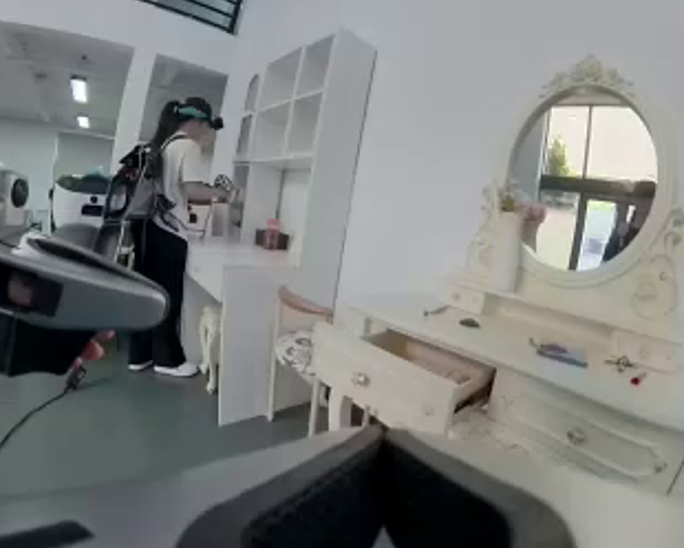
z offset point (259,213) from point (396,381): 144.6 centimeters
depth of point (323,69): 153.7 centimeters
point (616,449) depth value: 43.1 centimeters
